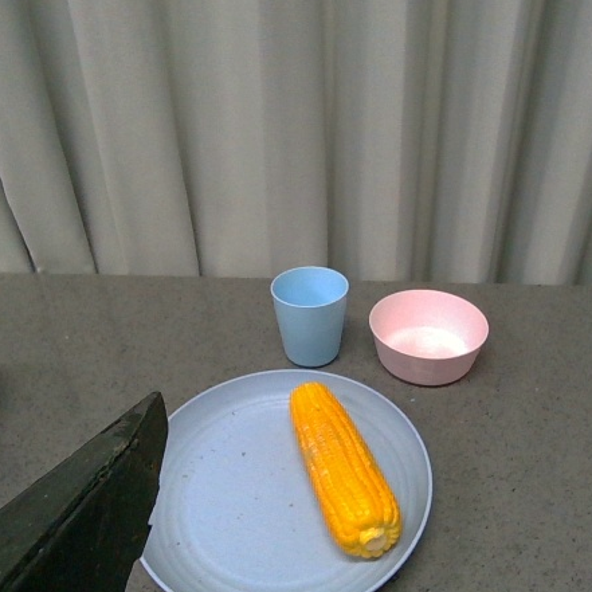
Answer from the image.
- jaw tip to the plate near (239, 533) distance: 13 inches
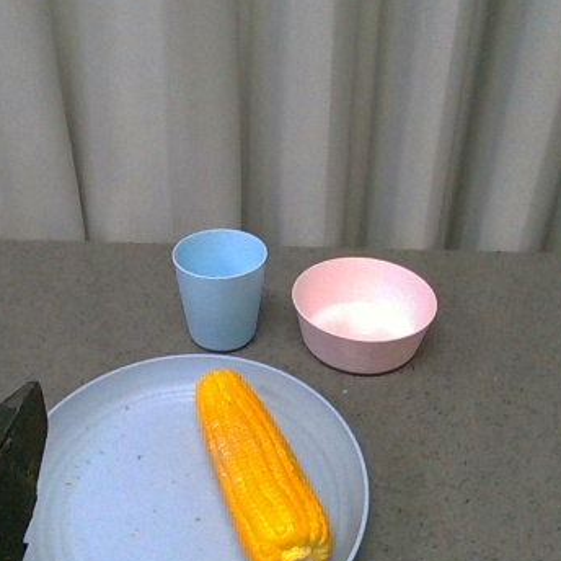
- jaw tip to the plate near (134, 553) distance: 13 inches
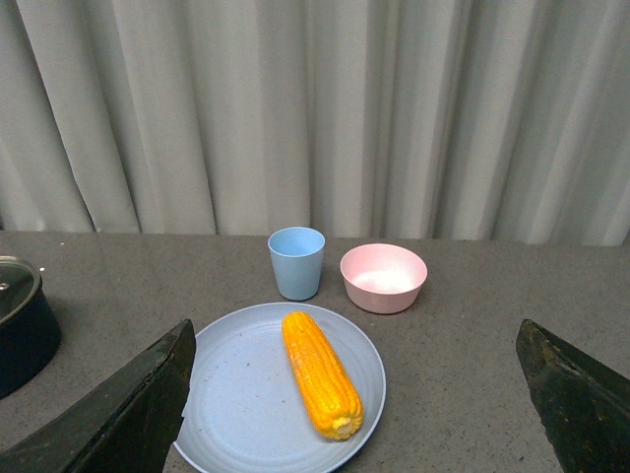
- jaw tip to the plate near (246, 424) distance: 13 inches
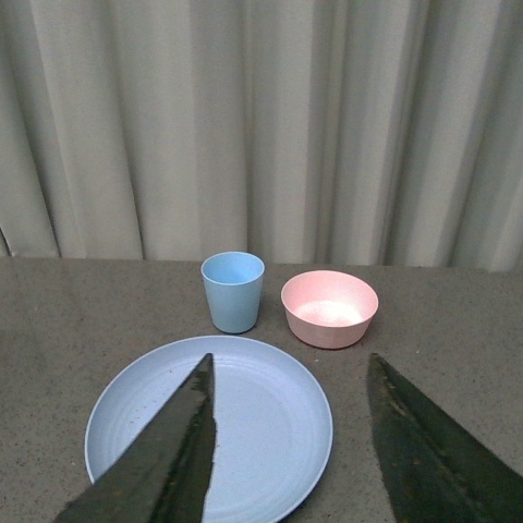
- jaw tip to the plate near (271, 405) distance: 14 inches
